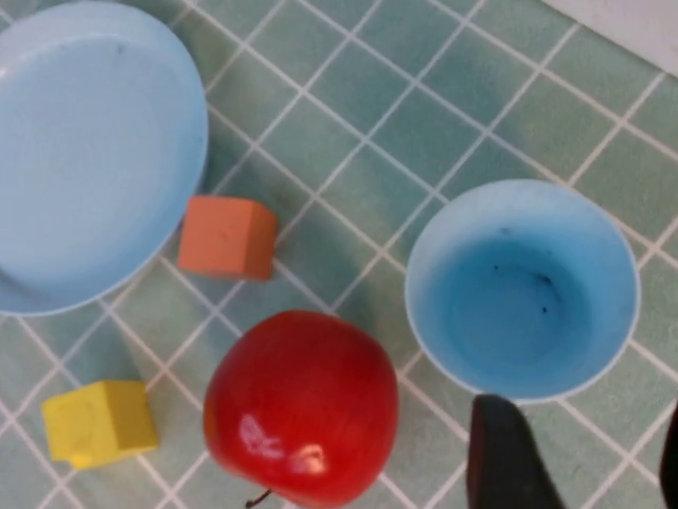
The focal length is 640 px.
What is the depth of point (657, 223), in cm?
32.0
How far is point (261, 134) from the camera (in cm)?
38.0
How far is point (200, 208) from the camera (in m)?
0.32
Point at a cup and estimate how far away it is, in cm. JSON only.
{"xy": [523, 286], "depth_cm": 31.3}
